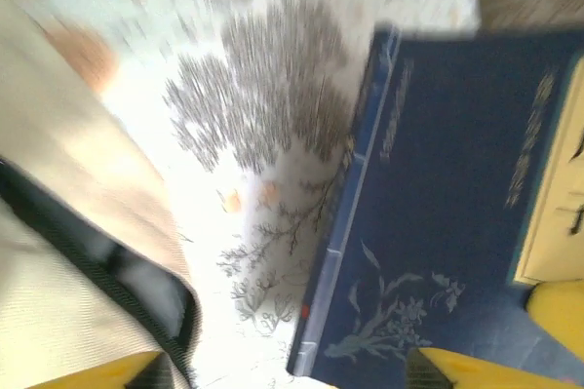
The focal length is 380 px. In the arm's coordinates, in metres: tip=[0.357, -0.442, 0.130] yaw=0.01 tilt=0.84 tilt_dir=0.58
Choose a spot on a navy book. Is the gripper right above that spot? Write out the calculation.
Navy book: at (457, 210)
Spot straight below the gripper: (153, 310)
Error right in the image: about 0.107 m
Error up in the image: about 0.038 m
Image right, in the arm's axes = (cos(yaw), sin(yaw)) = (cos(0.01), sin(0.01)) = (1.000, 0.010)
Image up, in the arm's axes = (-sin(yaw), cos(yaw)) = (-0.010, 1.000)
Move = error right * image right + error up * image up = 0.107 * (1.000, 0.010) + 0.038 * (-0.010, 1.000) = (0.107, 0.039) m
Target = tip + move = (0.357, -0.442) + (0.107, 0.039) = (0.464, -0.403) m
Length of the move = sqrt(0.107^2 + 0.039^2) = 0.114 m
Lined up (within 0.02 m)? 0.114 >= 0.02, so no
